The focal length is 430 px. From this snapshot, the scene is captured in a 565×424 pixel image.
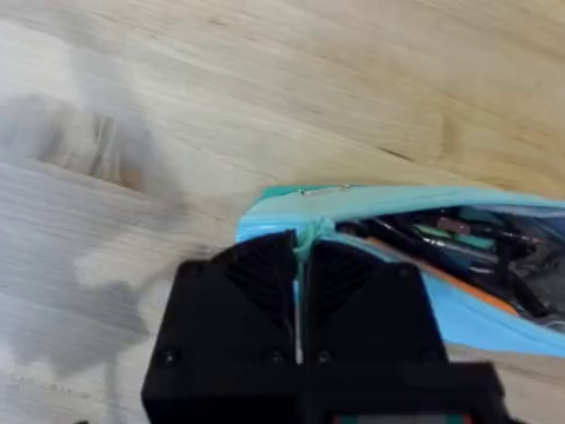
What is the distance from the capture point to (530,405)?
0.322 m

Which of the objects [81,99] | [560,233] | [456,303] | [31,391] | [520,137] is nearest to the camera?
[456,303]

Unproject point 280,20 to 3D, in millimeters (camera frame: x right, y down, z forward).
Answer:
(-1, -155, 347)

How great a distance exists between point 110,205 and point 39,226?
48mm

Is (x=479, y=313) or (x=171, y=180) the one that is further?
(x=171, y=180)

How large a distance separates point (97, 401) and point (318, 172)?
0.721 feet

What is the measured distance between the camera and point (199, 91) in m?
0.330

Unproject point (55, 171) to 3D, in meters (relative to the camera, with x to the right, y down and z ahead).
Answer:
(-0.160, -0.029, 0.309)

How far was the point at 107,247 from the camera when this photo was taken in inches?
12.01

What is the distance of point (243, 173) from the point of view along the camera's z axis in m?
0.324

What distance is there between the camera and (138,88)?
325 millimetres

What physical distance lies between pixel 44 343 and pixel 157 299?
0.250ft

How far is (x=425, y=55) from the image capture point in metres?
0.357

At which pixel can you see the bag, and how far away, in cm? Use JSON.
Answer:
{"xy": [466, 265], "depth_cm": 25.7}

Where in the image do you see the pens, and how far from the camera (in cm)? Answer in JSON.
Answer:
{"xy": [466, 240], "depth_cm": 25.7}

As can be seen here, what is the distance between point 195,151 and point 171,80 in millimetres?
59

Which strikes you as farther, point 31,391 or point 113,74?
point 113,74

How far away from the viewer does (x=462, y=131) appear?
1.149 feet

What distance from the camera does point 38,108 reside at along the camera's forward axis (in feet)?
1.032
